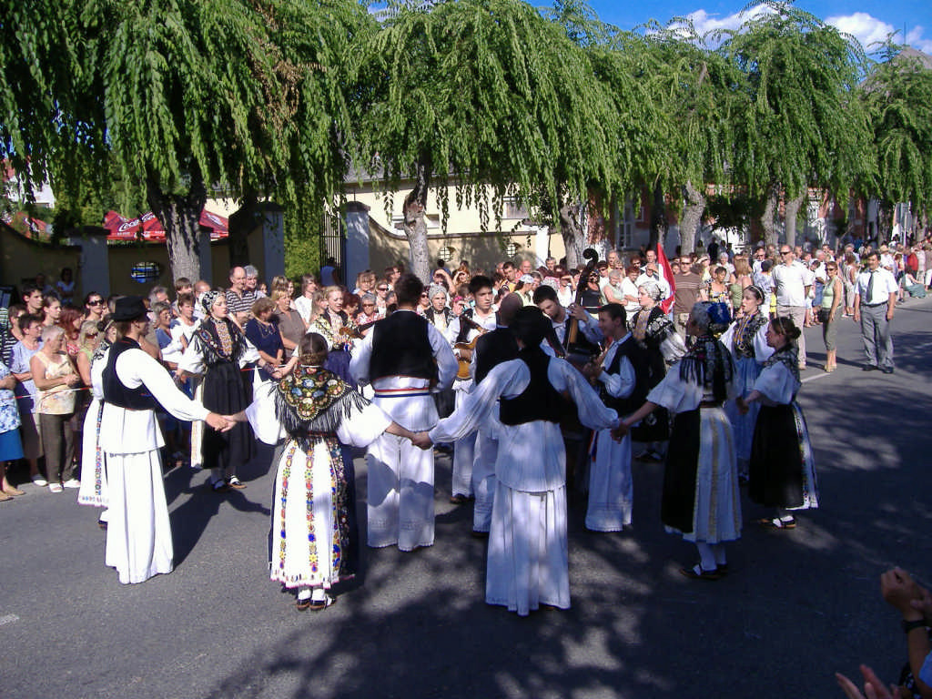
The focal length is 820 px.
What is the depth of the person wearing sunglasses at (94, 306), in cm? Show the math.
Edge pixels: (95, 292), (95, 321)
Physical size ≈ 34.8 cm
Size in the image = 321 - 292 = 29 px
Depth = focal length * physical size / size in the image = 820 * 34.8 / 29 = 984.0 cm
